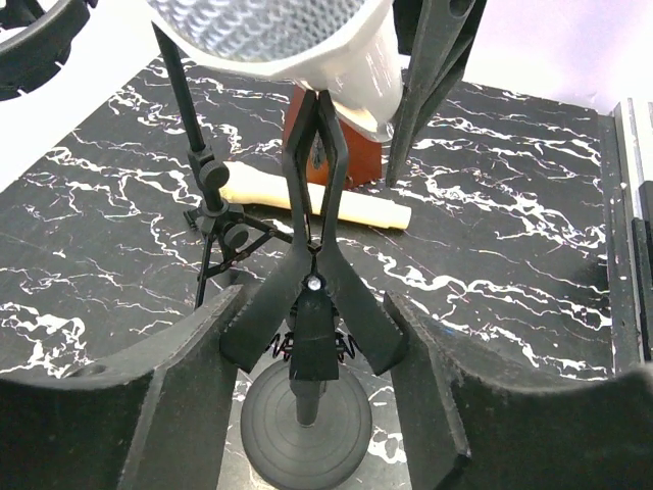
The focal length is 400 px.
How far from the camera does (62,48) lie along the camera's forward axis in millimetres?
144

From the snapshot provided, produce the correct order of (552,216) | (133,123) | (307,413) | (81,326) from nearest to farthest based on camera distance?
(307,413), (81,326), (552,216), (133,123)

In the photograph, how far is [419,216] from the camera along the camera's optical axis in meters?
0.47

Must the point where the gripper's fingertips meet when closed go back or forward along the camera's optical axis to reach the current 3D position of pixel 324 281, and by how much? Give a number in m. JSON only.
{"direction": "back", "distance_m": 0.033}

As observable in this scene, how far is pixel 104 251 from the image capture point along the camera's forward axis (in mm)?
437

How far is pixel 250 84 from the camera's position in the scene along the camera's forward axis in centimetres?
62.7

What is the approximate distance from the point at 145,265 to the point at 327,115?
371mm

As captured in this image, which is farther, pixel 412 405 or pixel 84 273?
pixel 84 273

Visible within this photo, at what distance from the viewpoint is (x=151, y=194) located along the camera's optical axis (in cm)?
48.7

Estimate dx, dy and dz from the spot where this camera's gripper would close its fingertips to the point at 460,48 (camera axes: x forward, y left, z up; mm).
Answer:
(35, -68, 111)

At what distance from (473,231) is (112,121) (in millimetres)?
512

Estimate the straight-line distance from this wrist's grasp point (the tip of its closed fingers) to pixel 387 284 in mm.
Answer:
281

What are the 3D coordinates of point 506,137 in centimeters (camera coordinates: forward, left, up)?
(56.4, -26.6, 15.8)

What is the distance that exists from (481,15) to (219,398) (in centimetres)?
18.7

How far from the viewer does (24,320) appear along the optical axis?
15.26 inches

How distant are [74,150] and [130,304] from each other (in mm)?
266

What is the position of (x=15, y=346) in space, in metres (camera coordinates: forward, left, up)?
(0.372, 0.286, -0.093)

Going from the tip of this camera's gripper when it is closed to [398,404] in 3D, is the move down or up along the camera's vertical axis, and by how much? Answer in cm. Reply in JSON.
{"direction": "down", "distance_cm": 2.4}

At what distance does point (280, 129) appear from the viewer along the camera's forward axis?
0.56 metres

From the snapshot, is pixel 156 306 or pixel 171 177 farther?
pixel 171 177

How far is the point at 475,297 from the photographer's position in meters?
0.41

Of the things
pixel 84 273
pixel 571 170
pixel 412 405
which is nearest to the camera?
pixel 412 405

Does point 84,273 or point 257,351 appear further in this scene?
point 84,273

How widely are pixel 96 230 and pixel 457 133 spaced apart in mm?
487

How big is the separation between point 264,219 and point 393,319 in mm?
365

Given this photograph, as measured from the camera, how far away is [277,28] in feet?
0.24

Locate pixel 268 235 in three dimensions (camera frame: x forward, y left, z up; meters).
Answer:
(0.391, 0.049, 0.013)
